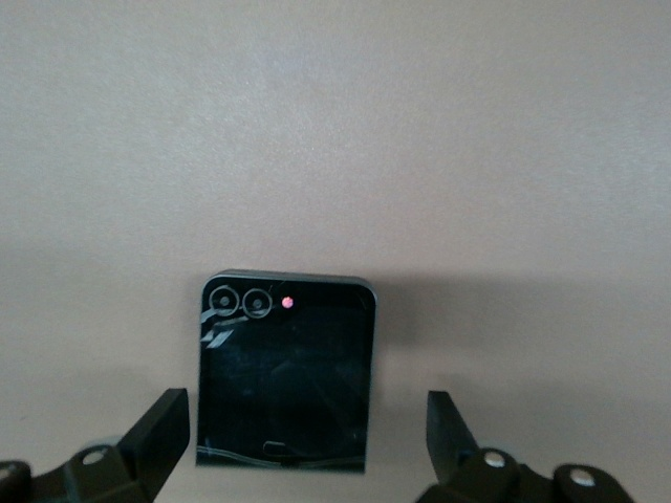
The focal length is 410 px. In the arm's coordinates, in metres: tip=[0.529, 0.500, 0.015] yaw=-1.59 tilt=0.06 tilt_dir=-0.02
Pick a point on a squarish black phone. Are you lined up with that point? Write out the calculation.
Squarish black phone: at (285, 367)
Spot straight below the gripper: (311, 400)
Error right in the picture: about -0.010 m
Error up in the picture: about 0.015 m
Picture right, in the arm's axes = (cos(yaw), sin(yaw)) = (cos(-1.59), sin(-1.59)) = (-0.019, -1.000)
Picture up, in the arm's axes = (-sin(yaw), cos(yaw)) = (1.000, -0.019)
Move = error right * picture right + error up * picture up = -0.010 * (-0.019, -1.000) + 0.015 * (1.000, -0.019) = (0.015, 0.010) m
Target = tip + move = (0.529, 0.500) + (0.015, 0.010) = (0.544, 0.510) m
Distance to move = sqrt(0.015^2 + 0.010^2) = 0.018 m
Lined up (within 0.02 m)? 0.018 < 0.02, so yes
